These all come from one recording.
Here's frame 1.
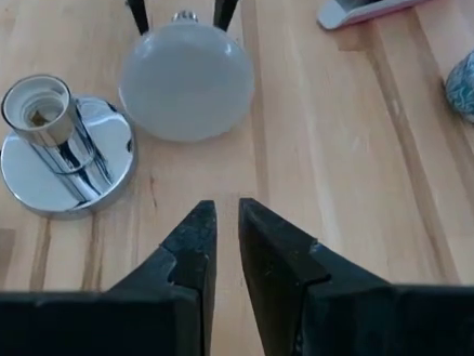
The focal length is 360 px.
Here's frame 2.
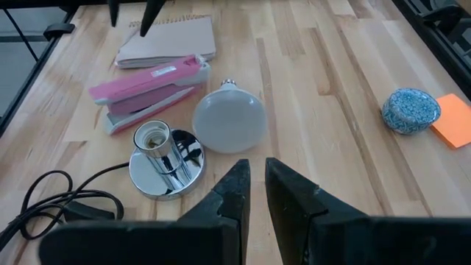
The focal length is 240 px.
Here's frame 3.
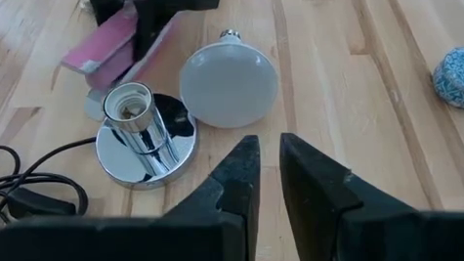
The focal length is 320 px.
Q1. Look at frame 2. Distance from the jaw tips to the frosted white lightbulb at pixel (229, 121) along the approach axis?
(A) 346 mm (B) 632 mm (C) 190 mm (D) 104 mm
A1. C

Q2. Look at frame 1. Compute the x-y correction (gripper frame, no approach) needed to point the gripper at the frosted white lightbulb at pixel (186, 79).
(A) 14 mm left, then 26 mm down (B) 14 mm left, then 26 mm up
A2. B

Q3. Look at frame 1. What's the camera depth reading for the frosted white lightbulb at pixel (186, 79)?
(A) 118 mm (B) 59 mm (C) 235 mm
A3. C

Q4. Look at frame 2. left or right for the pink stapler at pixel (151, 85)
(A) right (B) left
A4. B

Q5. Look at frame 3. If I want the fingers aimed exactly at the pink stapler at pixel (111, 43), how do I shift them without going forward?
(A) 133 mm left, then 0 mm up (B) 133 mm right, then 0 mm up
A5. A

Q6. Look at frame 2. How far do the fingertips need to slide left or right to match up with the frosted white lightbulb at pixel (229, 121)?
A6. 15 mm left

